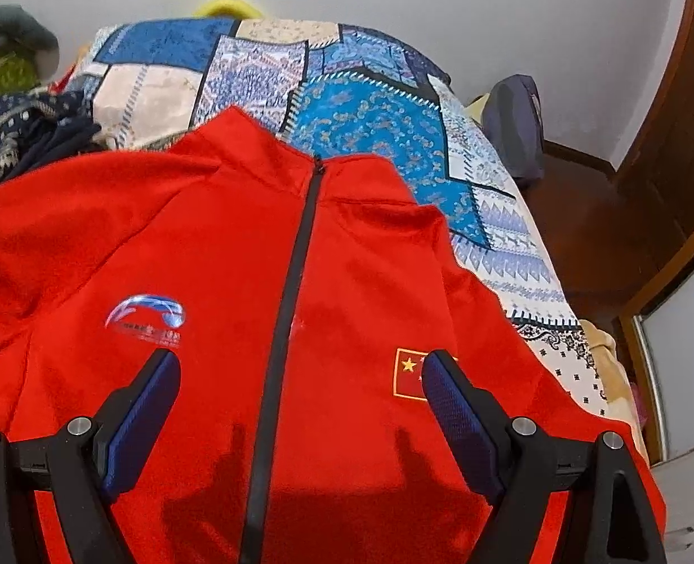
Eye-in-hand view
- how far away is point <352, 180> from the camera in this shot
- 30.8 centimeters
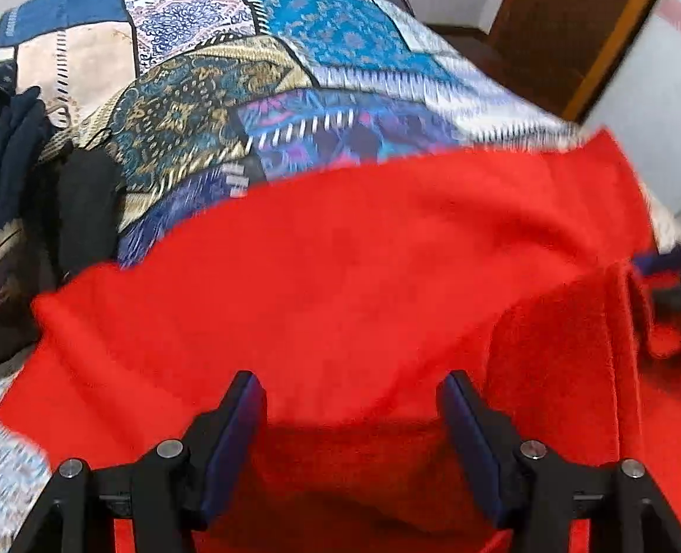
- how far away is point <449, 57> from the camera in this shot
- 48.5 centimeters
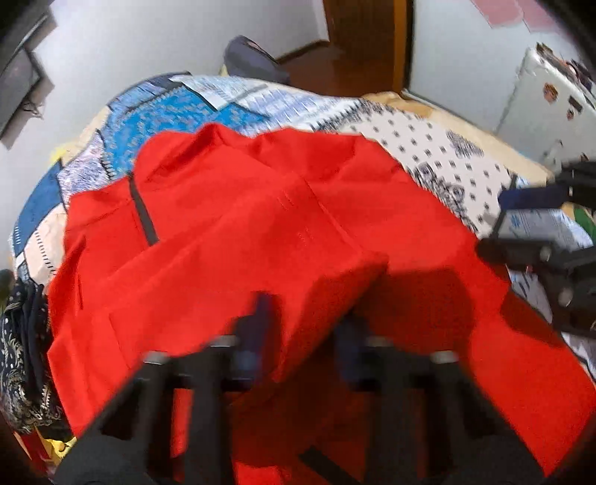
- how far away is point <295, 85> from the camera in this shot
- 119.0 centimeters
